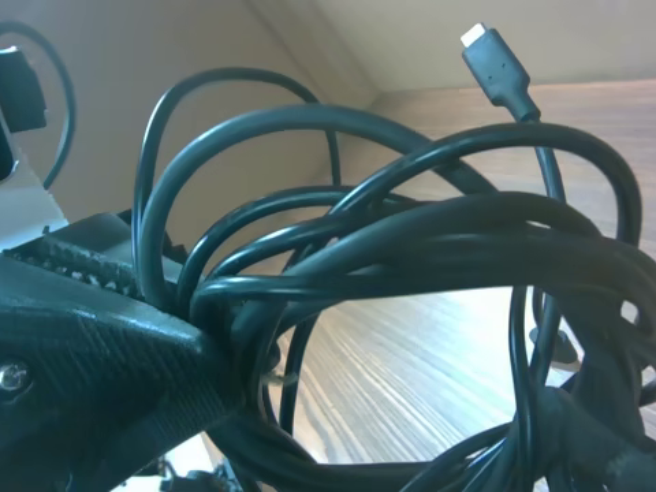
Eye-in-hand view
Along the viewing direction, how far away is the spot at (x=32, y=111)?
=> 13.3cm
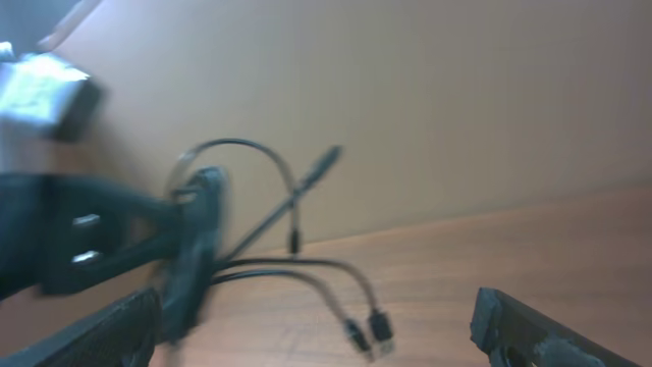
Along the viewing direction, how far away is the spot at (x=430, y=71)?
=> 57.4cm
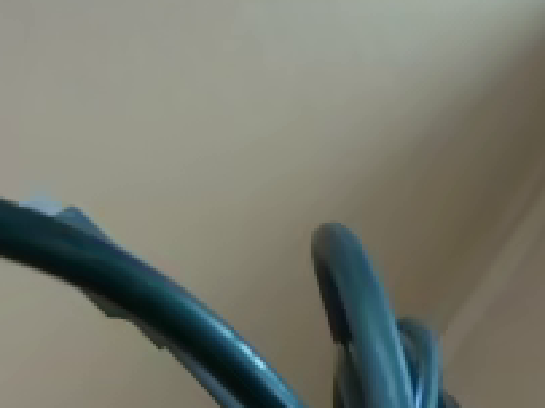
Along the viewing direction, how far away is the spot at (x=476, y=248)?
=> 97.3cm
